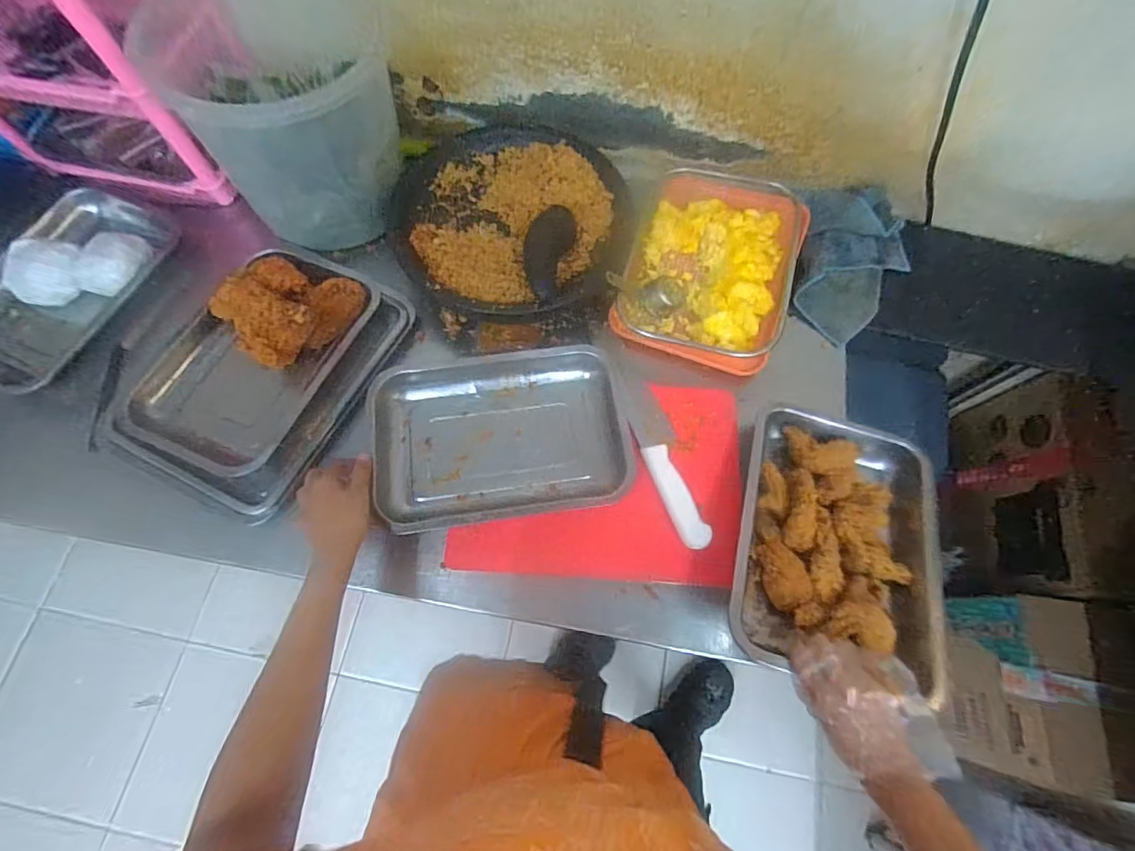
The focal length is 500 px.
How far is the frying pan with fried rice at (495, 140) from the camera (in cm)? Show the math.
Edge pixels: (387, 219), (635, 219)
True size ≈ 35.2 cm
Size in pixels = 635 − 387 = 248 px
Depth = focal length × true size / size in pixels = 500 × 35.2 / 248 = 71.0 cm
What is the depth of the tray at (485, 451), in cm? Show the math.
Edge pixels: (372, 465), (628, 426)
True size ≈ 31.7 cm
Size in pixels = √((628 − 372)² + (465 − 426)²) = 259 px
Depth = focal length × true size / size in pixels = 500 × 31.7 / 259 = 61.2 cm
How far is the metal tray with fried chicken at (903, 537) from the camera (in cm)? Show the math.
Edge pixels: (785, 407), (785, 670)
True size ≈ 29.3 cm
Size in pixels = 670 − 407 = 263 px
Depth = focal length × true size / size in pixels = 500 × 29.3 / 263 = 55.7 cm
